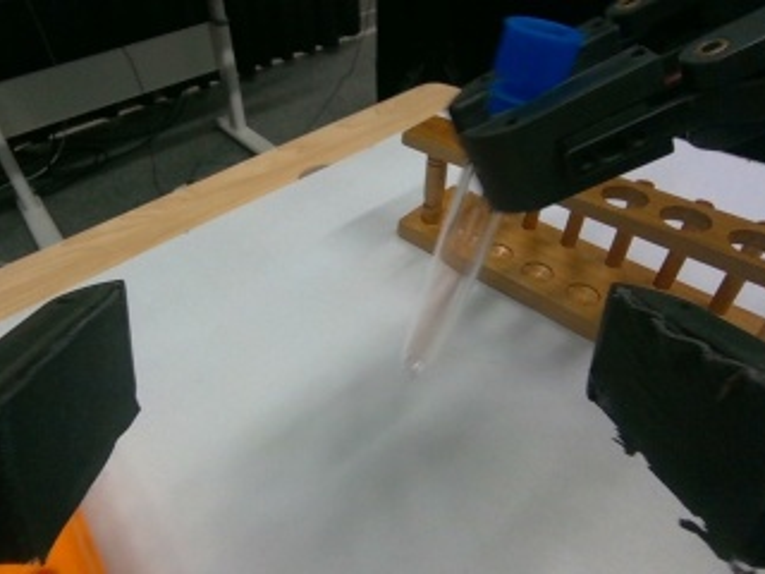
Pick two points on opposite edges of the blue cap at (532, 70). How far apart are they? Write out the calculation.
Physical size ≈ 1.5 cm
Edges: (495, 61), (564, 78)
Size in the image = √((564 − 495)² + (78 − 61)²) = 71 px
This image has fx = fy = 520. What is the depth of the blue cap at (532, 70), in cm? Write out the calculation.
Depth = focal length × physical size / size in the image = 520 × 1.5 / 71 = 11.0 cm
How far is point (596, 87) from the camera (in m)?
0.102
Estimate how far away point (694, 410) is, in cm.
7.1
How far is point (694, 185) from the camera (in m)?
0.413
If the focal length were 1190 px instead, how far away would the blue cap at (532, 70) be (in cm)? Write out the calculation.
Depth = focal length × physical size / size in the image = 1190 × 1.5 / 71 = 25.1 cm
